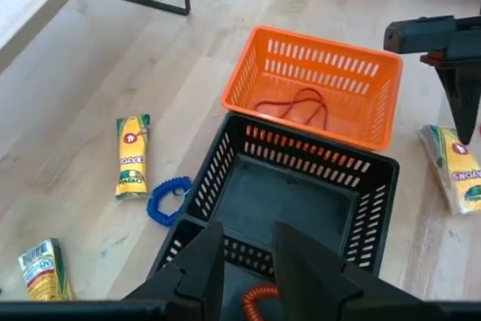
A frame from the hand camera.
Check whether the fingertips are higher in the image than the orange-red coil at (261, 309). Yes
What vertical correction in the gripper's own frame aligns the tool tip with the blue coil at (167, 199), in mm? Down 73 mm
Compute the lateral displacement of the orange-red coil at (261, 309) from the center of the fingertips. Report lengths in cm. Right 2.7 cm
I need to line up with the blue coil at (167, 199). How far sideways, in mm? Left 60 mm
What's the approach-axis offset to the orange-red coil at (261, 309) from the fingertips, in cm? 11.6 cm
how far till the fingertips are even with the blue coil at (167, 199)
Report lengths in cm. 19.3 cm
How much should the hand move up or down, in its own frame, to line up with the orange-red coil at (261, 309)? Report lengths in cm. Down 14.1 cm
